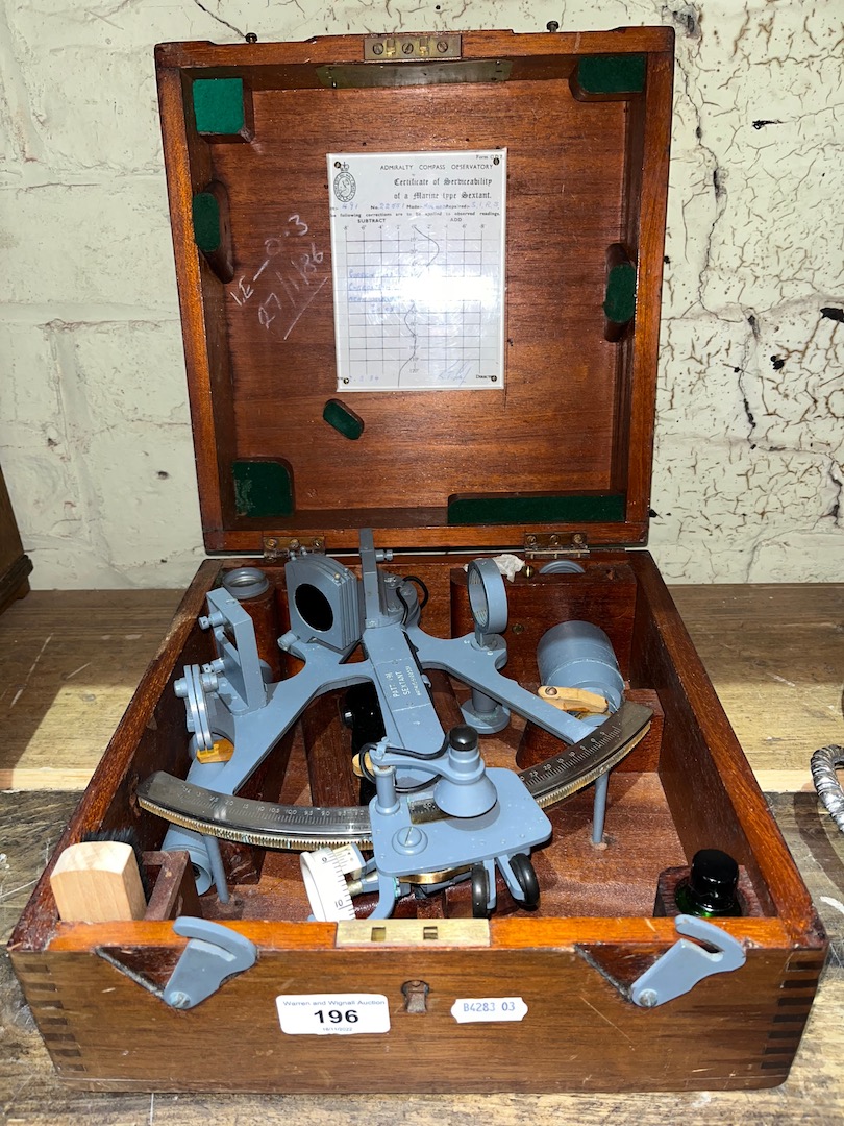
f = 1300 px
Could you figure out which of the wooden block at column 98, row 883 and the open case lid is farther away? Format: JSON

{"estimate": "open case lid"}

Please give distance of the wooden block at column 98, row 883 from the open case lid at column 548, row 266. (Unit: metres) Format: JSON

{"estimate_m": 0.416}

Who is nearer to the camera, the spot at pixel column 139, row 69 or the spot at pixel column 814, row 567? Format: JSON

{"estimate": "spot at pixel column 139, row 69"}

How far from the camera would you say the certificate paper is, in metres? Format: JSON

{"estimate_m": 0.731}

Let me know whether the spot at pixel column 424, row 215 is farther from the camera than 1.5 metres. Format: JSON

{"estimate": false}

Tell me how far it is between the spot at pixel column 139, row 69 and the certificate paper at column 418, row 270. (Unit: metres) Format: JSON

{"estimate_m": 0.185}

